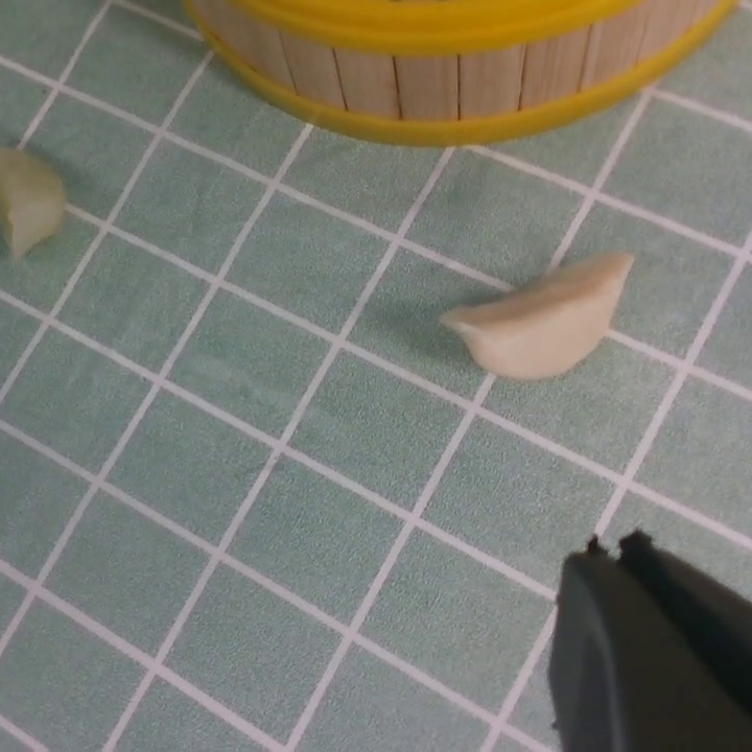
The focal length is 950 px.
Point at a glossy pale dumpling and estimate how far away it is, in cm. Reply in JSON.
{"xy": [533, 332], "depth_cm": 27.3}
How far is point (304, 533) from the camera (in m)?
0.297
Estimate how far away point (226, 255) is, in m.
0.327
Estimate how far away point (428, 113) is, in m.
0.302
